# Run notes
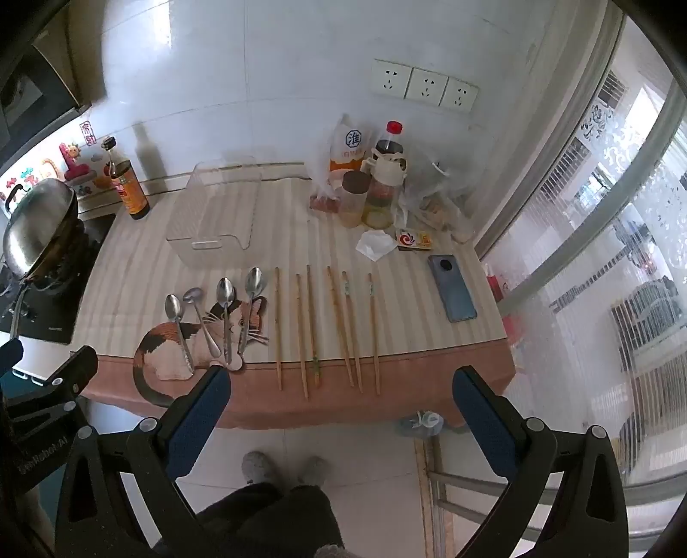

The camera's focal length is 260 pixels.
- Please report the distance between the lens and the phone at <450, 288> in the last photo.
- 53.5 centimetres.
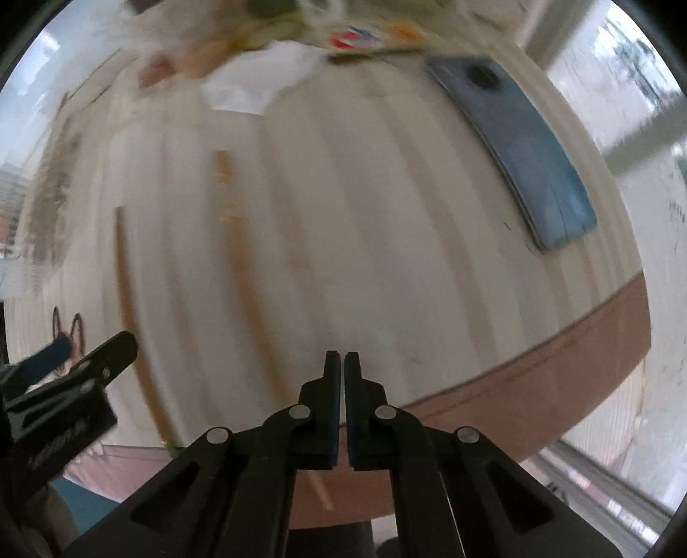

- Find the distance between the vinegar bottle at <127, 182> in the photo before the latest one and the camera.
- It's about 43.4 centimetres away.
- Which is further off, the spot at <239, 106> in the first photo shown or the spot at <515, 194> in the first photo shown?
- The spot at <515, 194> in the first photo shown is the more distant one.
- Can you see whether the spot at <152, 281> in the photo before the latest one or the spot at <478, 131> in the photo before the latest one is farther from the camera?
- My answer is the spot at <478, 131> in the photo before the latest one.
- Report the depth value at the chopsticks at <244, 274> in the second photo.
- I'd estimate 14.1 centimetres.
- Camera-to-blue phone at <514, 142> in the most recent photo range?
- Approximately 12.5 centimetres.
